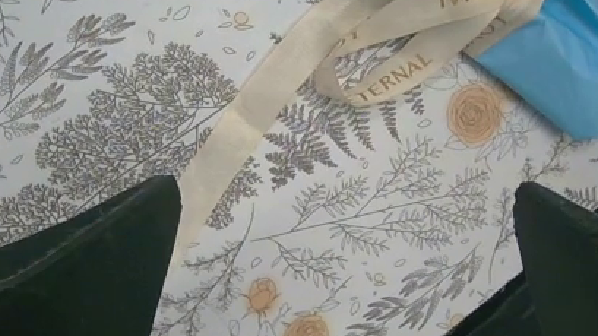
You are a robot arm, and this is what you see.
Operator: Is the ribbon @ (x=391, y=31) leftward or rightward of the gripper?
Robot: right
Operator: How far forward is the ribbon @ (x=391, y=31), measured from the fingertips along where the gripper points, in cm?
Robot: 16.8 cm
